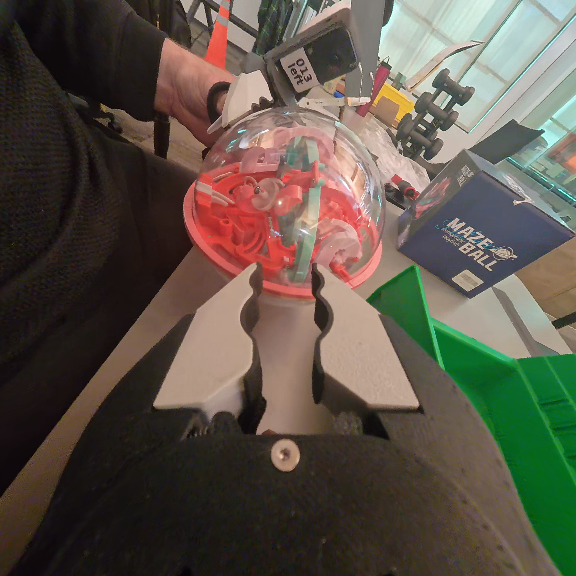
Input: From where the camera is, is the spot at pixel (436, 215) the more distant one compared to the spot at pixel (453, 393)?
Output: Yes.
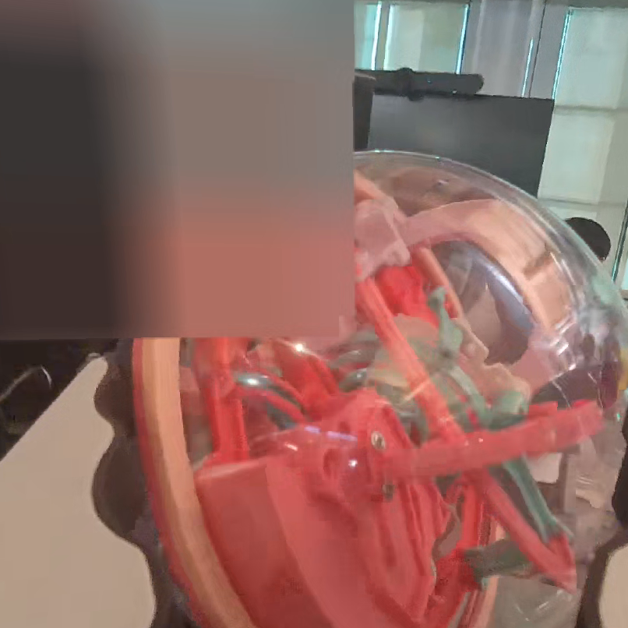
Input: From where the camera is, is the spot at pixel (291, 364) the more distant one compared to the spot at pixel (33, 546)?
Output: Yes.
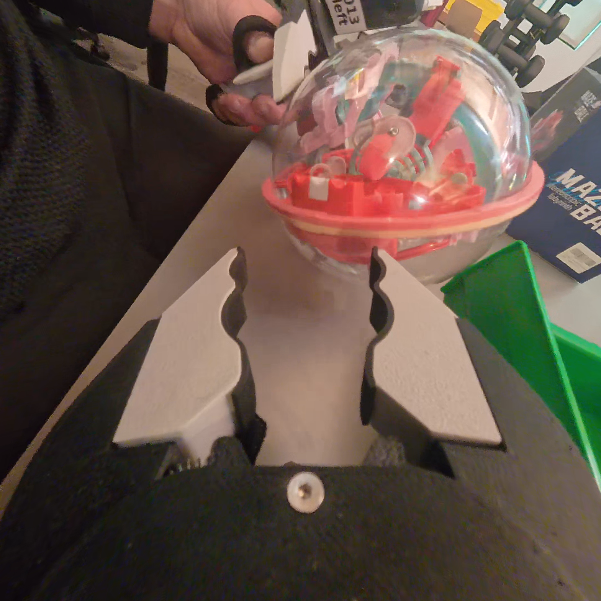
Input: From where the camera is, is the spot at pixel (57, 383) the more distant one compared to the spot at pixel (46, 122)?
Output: Yes.
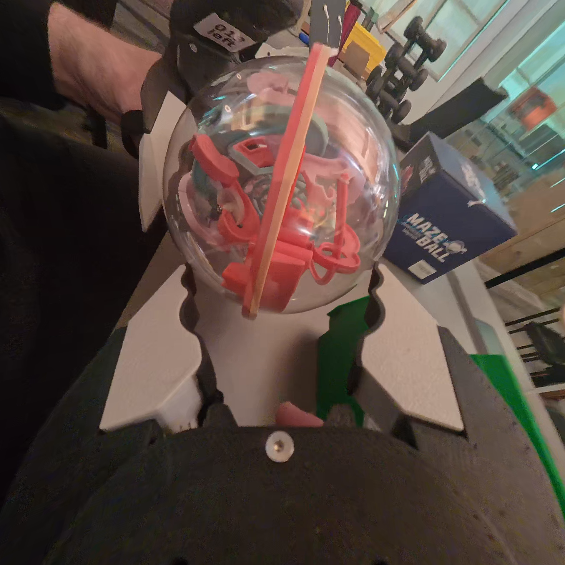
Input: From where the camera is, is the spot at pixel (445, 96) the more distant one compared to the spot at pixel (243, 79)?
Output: Yes.
